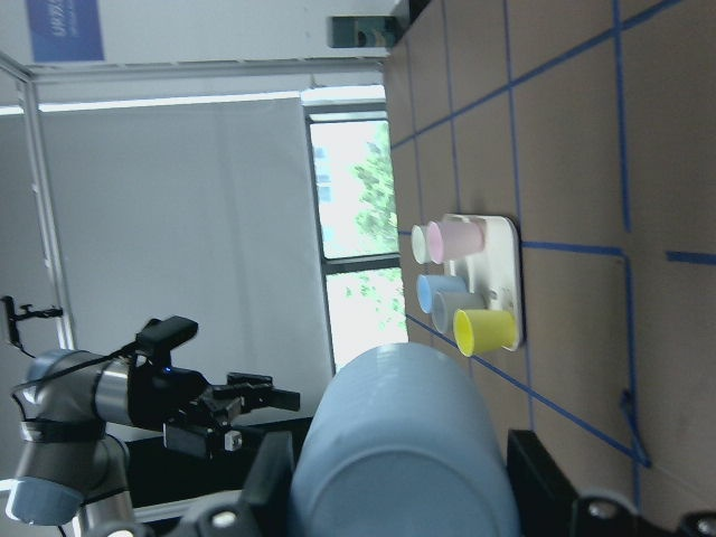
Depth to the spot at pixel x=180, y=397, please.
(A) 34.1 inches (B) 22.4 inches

(B)

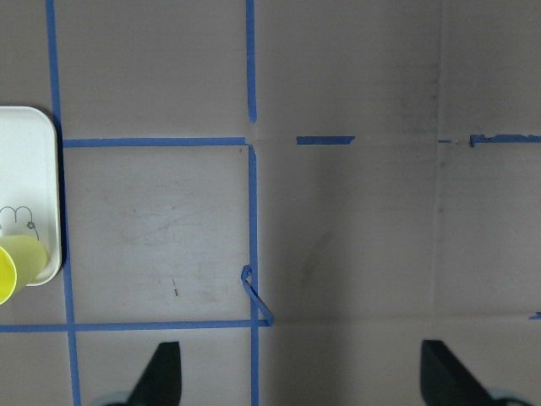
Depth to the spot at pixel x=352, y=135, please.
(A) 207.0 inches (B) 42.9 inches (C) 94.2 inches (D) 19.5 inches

(D)

